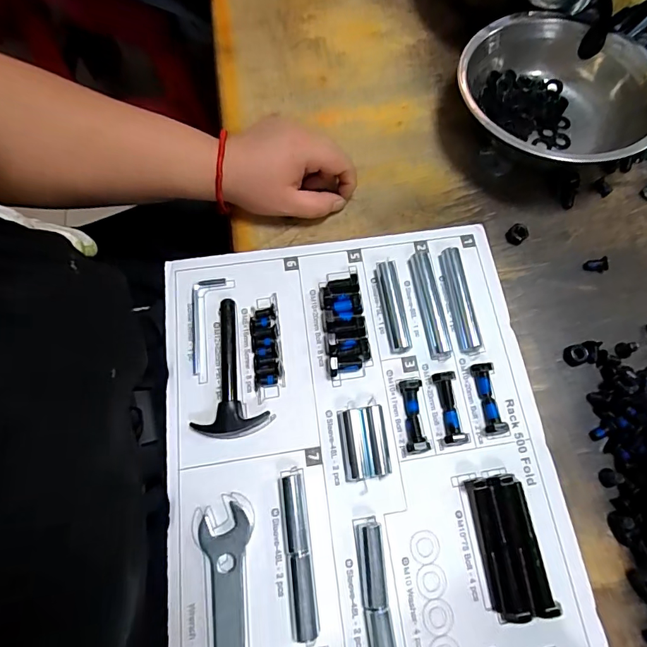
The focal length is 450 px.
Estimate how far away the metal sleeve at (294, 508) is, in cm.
31.1
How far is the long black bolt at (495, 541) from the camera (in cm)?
30.8
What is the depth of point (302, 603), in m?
0.28
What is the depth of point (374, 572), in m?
0.29
